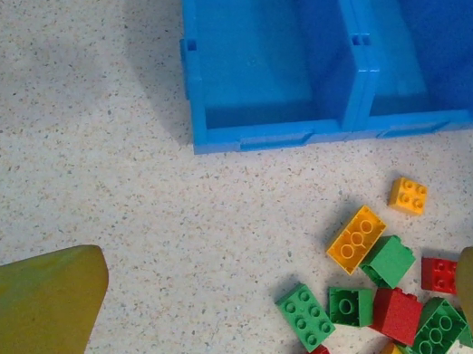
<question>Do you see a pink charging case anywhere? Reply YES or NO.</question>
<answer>NO</answer>
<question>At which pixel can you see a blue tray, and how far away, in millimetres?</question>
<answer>column 257, row 138, 325 millimetres</answer>
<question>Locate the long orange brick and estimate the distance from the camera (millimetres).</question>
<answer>column 356, row 238, 350 millimetres</answer>
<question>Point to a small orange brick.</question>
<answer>column 408, row 196</answer>
